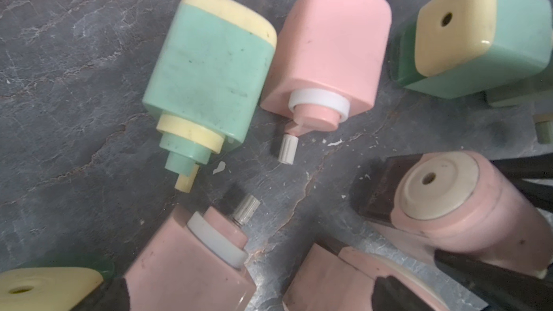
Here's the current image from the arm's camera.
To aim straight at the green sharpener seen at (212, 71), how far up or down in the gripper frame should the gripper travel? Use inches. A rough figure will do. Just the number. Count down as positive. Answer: -2
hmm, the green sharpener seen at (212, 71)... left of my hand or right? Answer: left
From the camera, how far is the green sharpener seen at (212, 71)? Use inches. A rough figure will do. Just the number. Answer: 5
